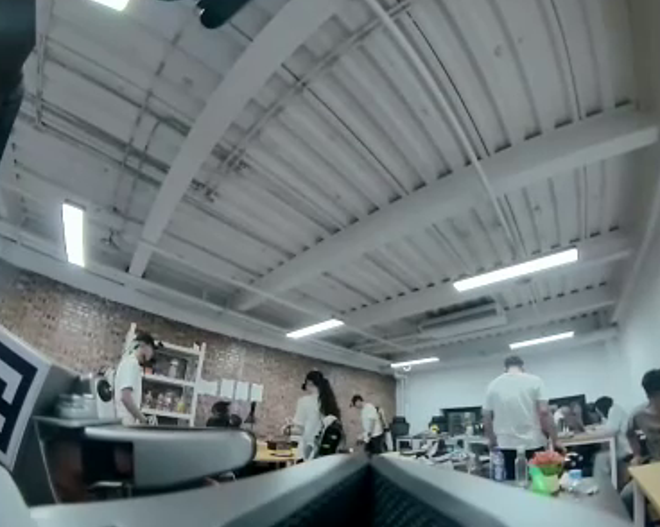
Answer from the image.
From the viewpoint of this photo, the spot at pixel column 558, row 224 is 2.43 meters away.
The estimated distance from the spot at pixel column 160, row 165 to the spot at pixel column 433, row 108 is 2.36 meters.
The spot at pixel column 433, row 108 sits 1.76 meters from the camera.
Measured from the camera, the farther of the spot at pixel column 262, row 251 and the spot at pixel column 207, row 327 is the spot at pixel column 207, row 327.
